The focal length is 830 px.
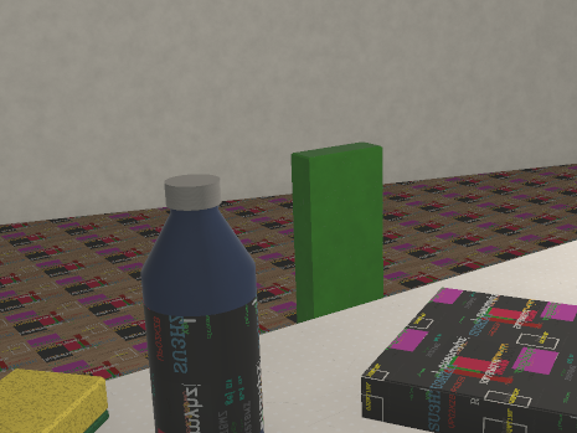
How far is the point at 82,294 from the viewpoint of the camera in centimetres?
265.3

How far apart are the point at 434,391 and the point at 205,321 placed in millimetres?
151

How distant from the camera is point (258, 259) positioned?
114.56 inches

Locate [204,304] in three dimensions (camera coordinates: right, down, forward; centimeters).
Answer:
(-4.4, 4.7, 44.2)

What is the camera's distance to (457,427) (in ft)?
1.621

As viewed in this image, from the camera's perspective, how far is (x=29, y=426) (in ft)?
1.568

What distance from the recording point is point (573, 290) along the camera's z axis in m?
0.717

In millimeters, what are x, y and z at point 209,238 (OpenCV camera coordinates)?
(-42, 12, 446)

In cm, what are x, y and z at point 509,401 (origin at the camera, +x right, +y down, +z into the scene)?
(12.9, 10.8, 47.6)

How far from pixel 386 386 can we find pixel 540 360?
10.4 centimetres

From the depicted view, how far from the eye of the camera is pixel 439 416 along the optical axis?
0.498m

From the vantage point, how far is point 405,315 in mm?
680

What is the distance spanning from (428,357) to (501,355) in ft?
0.159

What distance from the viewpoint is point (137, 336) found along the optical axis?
231.7 centimetres

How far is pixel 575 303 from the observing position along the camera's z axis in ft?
2.262

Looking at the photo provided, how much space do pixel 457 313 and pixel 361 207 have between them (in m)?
1.456
